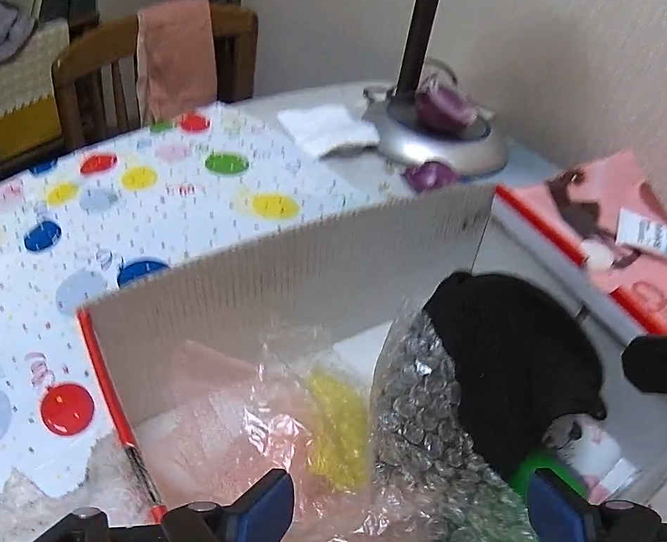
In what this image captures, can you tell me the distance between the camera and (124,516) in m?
0.227

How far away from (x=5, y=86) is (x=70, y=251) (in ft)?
4.928

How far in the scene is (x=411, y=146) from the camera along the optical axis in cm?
56.7

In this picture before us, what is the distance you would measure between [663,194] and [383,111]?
1.205 ft

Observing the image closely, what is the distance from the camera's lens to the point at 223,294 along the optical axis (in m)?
0.289

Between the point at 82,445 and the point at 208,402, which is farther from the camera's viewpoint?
the point at 82,445

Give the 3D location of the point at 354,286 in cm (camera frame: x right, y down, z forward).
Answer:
(1.3, 1.0, 34.6)

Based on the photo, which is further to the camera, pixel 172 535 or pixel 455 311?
pixel 455 311

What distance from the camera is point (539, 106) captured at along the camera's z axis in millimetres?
673

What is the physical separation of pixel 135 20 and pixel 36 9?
3.391 ft

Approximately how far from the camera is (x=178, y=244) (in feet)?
1.461

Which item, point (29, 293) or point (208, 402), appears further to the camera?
point (29, 293)

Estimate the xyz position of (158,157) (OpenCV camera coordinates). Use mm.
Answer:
(-192, -127, 550)

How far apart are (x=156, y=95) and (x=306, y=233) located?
86.0 centimetres

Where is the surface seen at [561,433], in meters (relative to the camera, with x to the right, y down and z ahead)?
(0.132, 0.093, 0.277)

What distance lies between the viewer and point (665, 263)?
0.488 m

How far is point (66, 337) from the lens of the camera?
36.1 cm

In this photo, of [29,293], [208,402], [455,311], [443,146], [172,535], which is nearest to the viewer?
[172,535]

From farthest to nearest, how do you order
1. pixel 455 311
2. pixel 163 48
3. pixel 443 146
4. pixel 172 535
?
pixel 163 48, pixel 443 146, pixel 455 311, pixel 172 535

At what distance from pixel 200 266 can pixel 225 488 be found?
0.369 feet

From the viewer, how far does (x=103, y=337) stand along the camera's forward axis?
254 millimetres

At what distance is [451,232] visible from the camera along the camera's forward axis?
1.201 feet

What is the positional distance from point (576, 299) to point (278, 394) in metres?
0.196
